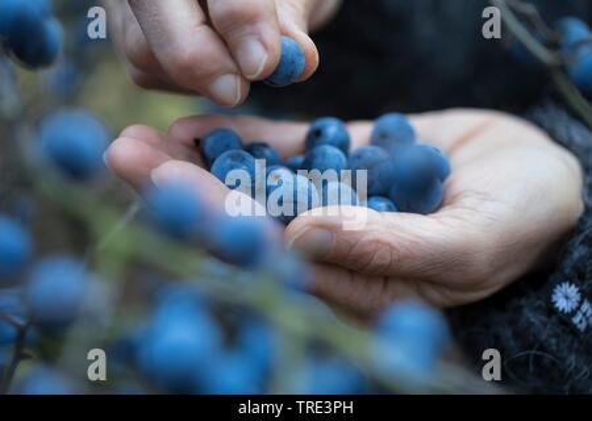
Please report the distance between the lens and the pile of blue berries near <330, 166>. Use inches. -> 14in
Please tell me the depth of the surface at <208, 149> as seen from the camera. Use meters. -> 0.37m
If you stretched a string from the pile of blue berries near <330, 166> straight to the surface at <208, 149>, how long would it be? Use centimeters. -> 4cm
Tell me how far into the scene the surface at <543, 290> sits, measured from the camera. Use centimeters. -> 38cm
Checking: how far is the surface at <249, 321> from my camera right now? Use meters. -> 0.37m
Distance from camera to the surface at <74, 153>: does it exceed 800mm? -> Nope
